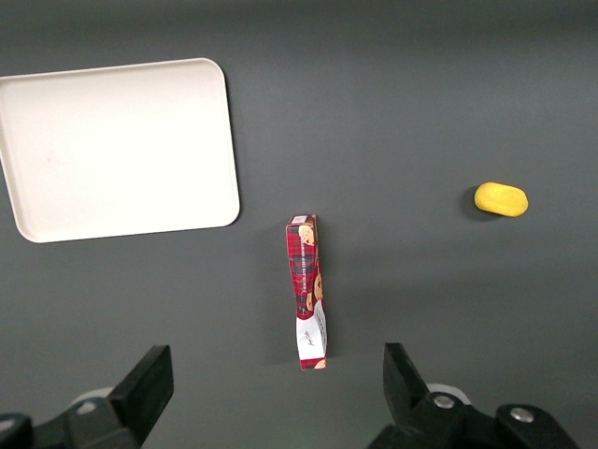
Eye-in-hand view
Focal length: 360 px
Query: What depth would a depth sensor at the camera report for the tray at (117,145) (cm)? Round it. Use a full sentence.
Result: The camera's distance to the tray at (117,145) comes out to 60 cm.
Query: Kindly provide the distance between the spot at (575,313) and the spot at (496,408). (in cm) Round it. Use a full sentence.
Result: Going straight from the spot at (575,313) to the spot at (496,408) covers 22 cm.
